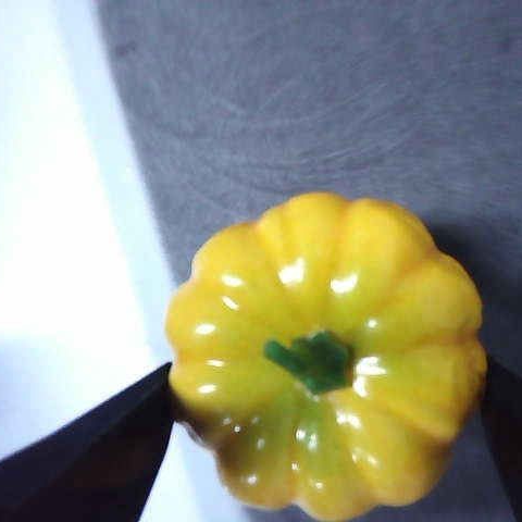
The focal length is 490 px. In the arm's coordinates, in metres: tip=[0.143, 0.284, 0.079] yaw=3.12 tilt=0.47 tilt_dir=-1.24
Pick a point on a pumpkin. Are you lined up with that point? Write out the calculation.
Pumpkin: at (323, 352)
Spot straight below the gripper: (330, 377)
Error right in the image ~ 0.003 m
Error up in the image ~ 0.009 m
Image right, in the arm's axes = (cos(yaw), sin(yaw)) = (cos(3.12), sin(3.12)) = (-1.000, 0.022)
Image up, in the arm's axes = (-sin(yaw), cos(yaw)) = (-0.022, -1.000)
Move = error right * image right + error up * image up = 0.003 * (-1.000, 0.022) + 0.009 * (-0.022, -1.000) = (-0.003, -0.009) m
Target = tip + move = (0.143, 0.284) + (-0.003, -0.009) = (0.140, 0.275) m
Distance to move = sqrt((-0.003)**2 + (-0.009)**2) = 0.009 m
Lined up (within 0.02 m)? 0.009 < 0.02, so yes
